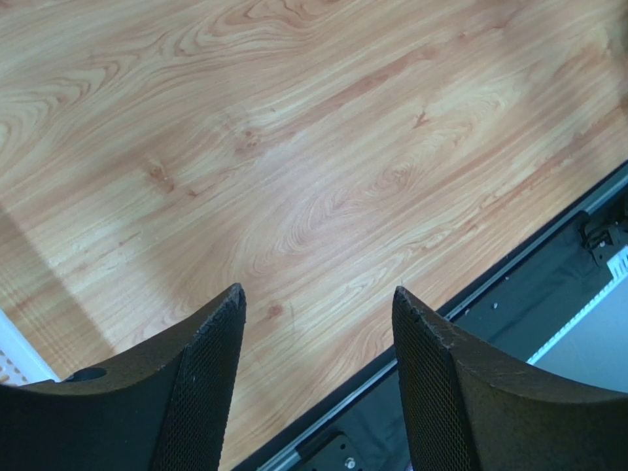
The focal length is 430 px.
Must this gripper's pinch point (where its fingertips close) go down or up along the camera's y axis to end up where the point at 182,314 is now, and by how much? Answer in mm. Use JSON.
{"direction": "down", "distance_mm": 55}

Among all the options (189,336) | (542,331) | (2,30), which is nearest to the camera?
(189,336)

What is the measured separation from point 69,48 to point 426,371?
390 mm

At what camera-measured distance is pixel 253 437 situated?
1.432 feet

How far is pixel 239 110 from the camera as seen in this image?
1.328 ft

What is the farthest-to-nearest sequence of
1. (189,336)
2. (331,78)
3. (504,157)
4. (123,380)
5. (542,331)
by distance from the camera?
(542,331), (504,157), (331,78), (189,336), (123,380)

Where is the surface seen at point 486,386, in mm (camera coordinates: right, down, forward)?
(27, 24, 66)

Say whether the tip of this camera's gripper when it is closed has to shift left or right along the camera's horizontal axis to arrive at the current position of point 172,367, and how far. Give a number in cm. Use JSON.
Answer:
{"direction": "left", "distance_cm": 2.8}

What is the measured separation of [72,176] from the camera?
0.361 meters

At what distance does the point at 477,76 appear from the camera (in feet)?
1.625

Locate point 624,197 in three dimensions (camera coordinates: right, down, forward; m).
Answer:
(0.433, -0.052, 0.581)

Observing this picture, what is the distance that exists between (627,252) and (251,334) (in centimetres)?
55.4

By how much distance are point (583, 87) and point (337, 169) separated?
372 millimetres

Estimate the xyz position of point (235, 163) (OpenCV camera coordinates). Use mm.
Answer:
(-75, -68, 408)

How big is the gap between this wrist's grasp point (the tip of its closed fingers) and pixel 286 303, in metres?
0.294

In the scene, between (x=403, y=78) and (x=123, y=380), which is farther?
(x=403, y=78)

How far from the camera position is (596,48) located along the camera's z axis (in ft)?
1.830

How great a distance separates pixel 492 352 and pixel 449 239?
43.1 cm

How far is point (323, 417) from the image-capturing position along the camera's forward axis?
0.463 metres

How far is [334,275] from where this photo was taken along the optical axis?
45.3cm

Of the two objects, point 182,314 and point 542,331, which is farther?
point 542,331

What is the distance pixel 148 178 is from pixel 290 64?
175 millimetres

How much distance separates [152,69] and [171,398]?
36.7cm

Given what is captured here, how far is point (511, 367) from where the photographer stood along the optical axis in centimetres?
7.9

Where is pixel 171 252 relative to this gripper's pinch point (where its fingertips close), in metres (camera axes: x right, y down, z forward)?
(-0.133, -0.004, 0.245)

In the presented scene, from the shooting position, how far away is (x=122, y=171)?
37.4 cm
